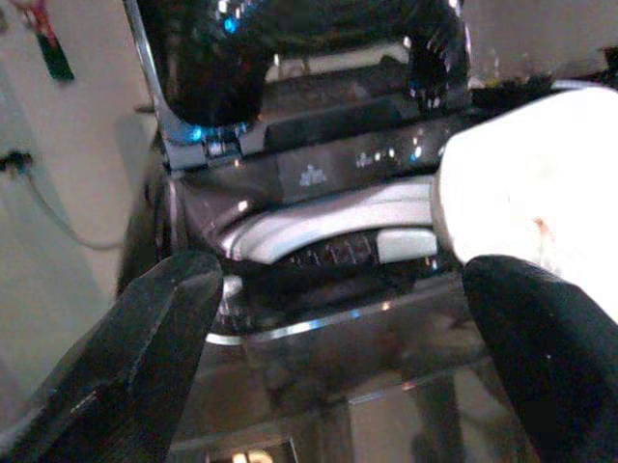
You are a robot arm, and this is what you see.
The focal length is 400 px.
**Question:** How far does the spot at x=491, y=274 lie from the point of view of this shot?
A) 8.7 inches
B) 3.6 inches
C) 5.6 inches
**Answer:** B) 3.6 inches

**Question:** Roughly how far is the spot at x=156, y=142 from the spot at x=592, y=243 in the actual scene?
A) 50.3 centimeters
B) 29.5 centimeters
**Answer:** A) 50.3 centimeters

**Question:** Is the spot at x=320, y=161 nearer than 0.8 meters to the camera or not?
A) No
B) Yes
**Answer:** B) Yes

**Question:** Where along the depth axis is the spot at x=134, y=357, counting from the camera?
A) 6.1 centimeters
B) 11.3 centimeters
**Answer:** A) 6.1 centimeters

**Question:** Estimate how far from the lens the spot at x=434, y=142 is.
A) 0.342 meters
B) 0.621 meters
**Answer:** B) 0.621 meters

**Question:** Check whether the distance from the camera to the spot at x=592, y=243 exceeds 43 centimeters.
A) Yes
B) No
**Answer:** B) No

